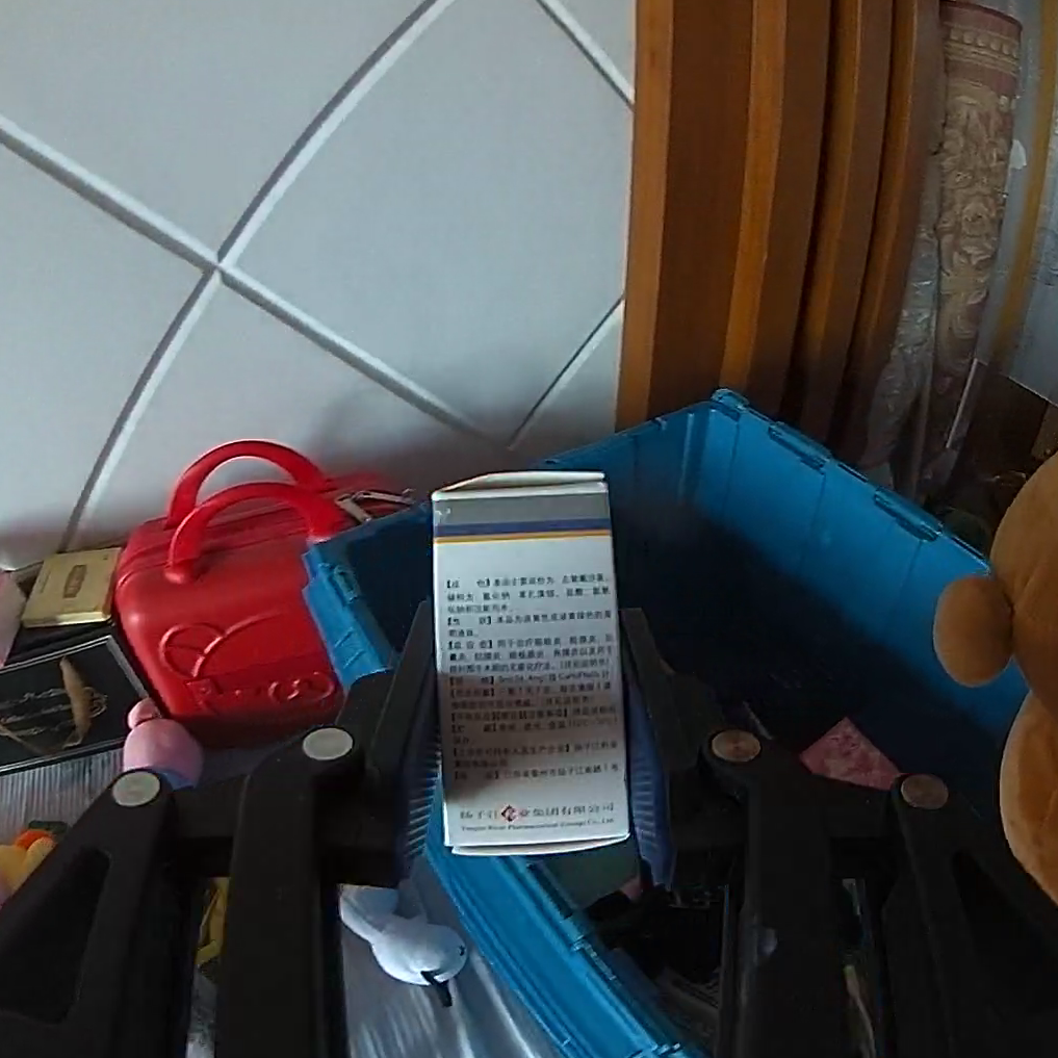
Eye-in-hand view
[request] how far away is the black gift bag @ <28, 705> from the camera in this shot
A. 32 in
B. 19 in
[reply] B
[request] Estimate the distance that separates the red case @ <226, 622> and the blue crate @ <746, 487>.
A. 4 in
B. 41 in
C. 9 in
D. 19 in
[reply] D
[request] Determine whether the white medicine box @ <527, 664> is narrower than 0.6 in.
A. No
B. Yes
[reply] A
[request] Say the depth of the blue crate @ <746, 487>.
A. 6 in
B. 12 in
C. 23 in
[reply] C
